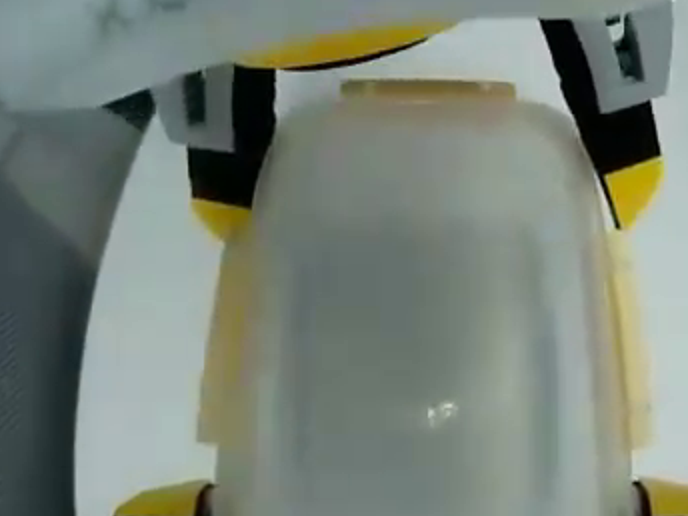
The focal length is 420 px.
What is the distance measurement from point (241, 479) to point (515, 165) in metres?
0.139

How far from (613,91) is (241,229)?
0.117m

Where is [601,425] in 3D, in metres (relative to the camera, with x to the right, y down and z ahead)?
(0.077, 0.051, 0.105)

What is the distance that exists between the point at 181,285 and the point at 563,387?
0.582 ft

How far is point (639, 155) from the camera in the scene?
97 mm

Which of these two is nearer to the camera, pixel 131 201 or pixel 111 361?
pixel 111 361

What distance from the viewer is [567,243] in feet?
0.425

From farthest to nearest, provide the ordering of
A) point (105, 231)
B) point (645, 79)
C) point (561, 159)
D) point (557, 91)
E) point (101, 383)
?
point (105, 231) > point (557, 91) > point (101, 383) > point (561, 159) > point (645, 79)

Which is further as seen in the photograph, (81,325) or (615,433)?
(81,325)

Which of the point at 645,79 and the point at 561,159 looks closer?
the point at 645,79

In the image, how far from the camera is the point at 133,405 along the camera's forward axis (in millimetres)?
182

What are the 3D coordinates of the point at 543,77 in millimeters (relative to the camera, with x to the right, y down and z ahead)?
(121, -119, 231)

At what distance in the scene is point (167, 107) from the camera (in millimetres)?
107

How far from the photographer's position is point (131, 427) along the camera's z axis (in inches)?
6.98

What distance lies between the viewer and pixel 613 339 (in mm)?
115

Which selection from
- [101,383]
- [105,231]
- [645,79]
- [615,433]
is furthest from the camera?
[105,231]

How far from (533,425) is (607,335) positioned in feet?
0.129

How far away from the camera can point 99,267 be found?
0.244 m

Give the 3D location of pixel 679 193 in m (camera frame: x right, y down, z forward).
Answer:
(0.186, -0.041, 0.183)

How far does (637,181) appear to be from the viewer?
0.104 m

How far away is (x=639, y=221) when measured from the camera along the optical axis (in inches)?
7.07

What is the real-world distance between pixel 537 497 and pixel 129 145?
1.049ft

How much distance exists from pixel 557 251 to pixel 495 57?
0.575 feet
